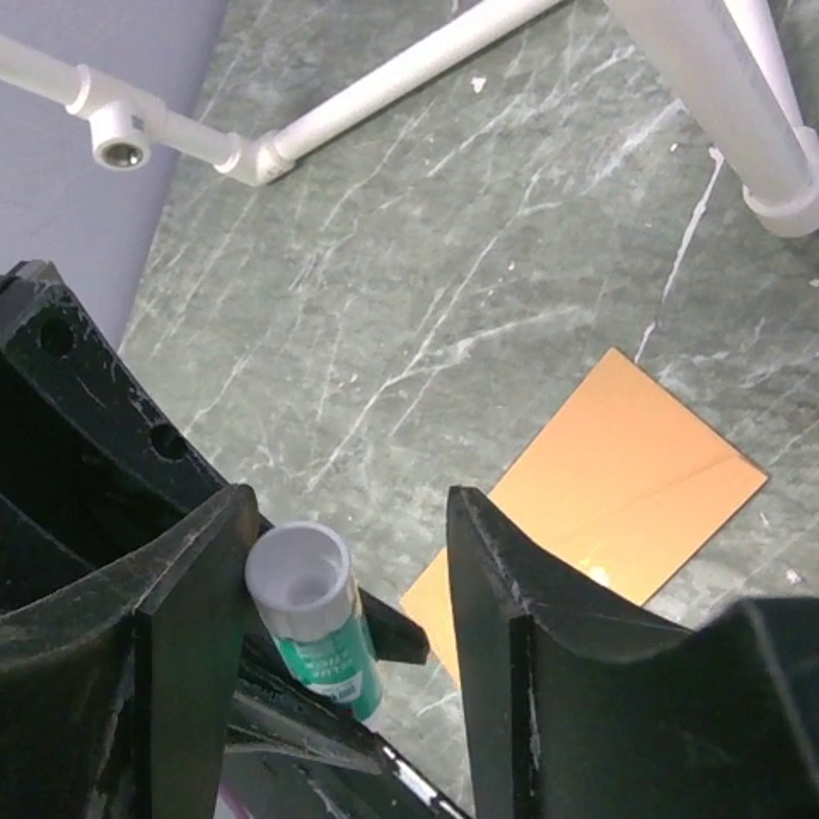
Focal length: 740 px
distance gripper fingertips→the green label located at column 330, row 664? Use centimeters. No need to be exact. Format: JSON
Answer: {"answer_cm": 3}
Which direction and how far sideways to align the fingertips with the green glue stick located at column 301, row 563? Use centimeters. No need to be exact. Format: JSON Positive means right.
Answer: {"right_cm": -1}
